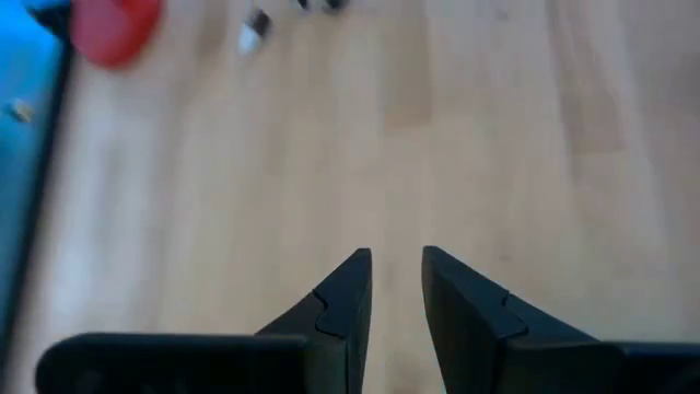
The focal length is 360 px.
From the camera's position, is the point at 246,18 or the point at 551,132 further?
the point at 246,18

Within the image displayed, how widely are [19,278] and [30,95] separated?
269 mm

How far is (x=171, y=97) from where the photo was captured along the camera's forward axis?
422mm

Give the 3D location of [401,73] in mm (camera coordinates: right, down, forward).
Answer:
(44, -114, 317)

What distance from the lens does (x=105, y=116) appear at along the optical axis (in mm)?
461

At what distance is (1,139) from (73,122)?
11.6 centimetres

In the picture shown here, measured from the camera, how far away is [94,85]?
0.486 m

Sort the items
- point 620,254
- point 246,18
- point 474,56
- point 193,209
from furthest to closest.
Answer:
1. point 246,18
2. point 193,209
3. point 474,56
4. point 620,254

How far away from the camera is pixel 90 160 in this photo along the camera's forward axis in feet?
1.476

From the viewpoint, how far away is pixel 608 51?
259mm

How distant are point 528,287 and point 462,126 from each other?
132mm

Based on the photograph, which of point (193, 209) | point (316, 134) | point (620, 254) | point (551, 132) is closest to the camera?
point (620, 254)

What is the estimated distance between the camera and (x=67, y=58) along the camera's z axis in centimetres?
52.7

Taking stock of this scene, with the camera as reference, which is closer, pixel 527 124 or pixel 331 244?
pixel 527 124

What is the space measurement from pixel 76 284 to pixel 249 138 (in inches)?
10.71

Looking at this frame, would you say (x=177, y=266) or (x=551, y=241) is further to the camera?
(x=177, y=266)

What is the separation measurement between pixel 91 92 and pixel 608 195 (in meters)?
0.609

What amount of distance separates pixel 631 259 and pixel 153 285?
0.413 m

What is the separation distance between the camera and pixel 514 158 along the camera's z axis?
0.266m

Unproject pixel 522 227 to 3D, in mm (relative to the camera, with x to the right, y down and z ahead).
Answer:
(121, 19, 253)

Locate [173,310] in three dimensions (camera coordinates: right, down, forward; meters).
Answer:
(-0.177, 0.108, 0.347)

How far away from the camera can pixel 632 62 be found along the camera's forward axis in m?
0.252

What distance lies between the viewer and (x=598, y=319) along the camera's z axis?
225 millimetres
